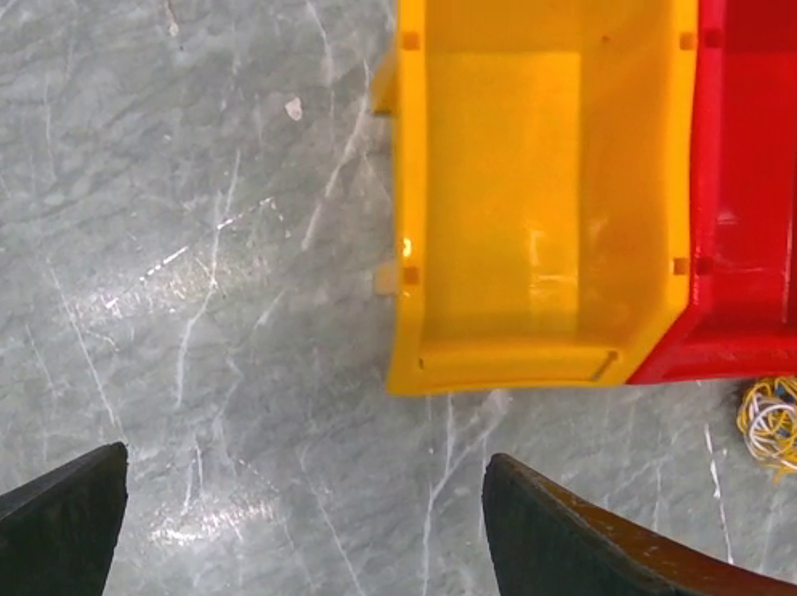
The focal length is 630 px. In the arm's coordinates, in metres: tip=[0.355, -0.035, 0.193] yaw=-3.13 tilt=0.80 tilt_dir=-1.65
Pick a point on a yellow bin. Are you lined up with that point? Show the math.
Yellow bin: at (542, 111)
Where the gripper would land if lowered straight down: (289, 391)
Error right in the image ≈ 0.129 m
Error up in the image ≈ 0.146 m
Image right, in the arm's axes = (cos(yaw), sin(yaw)) = (cos(-3.13), sin(-3.13)) = (-1.000, -0.012)
Image up, in the arm's axes = (-sin(yaw), cos(yaw)) = (0.012, -1.000)
Move = error right · image right + error up · image up = 0.129 · (-1.000, -0.012) + 0.146 · (0.012, -1.000) = (-0.127, -0.148) m
Goal = tip + move = (0.355, -0.035) + (-0.127, -0.148) = (0.228, -0.183) m
Distance to move = √((-0.127)² + (-0.148)²) = 0.195 m
Lined up (within 0.02 m)? 0.195 ≥ 0.02, so no
